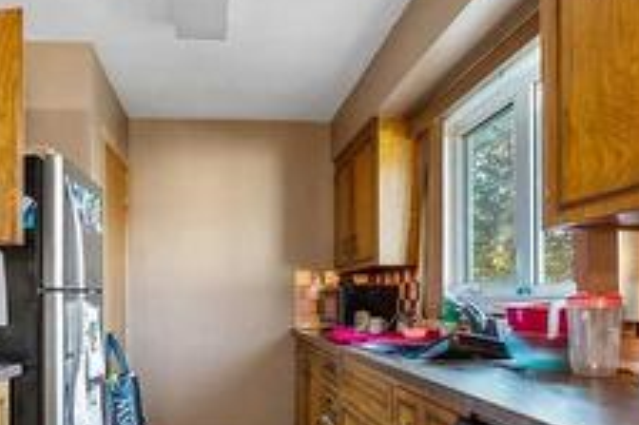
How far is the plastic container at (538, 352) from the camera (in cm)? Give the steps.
Opposite edges: (504, 343), (565, 365)
Actual size ~ 18.6 cm
Size in the image = sqrt((565 - 504)**2 + (365 - 343)**2) = 65 px
Focal length ~ 670 px
Distance from the camera = focal length * actual size / size in the image = 670 * 18.6 / 65 = 191.7 cm
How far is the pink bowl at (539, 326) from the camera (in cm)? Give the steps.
Opposite edges: (505, 320), (567, 320)
Actual size ~ 18.4 cm
Size in the image = 567 - 505 = 62 px
Distance from the camera = focal length * actual size / size in the image = 670 * 18.4 / 62 = 198.8 cm
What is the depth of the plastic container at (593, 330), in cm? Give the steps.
Opposite edges: (593, 295), (593, 377)
Actual size ~ 21.1 cm
Size in the image = 377 - 295 = 82 px
Distance from the camera = focal length * actual size / size in the image = 670 * 21.1 / 82 = 172.4 cm
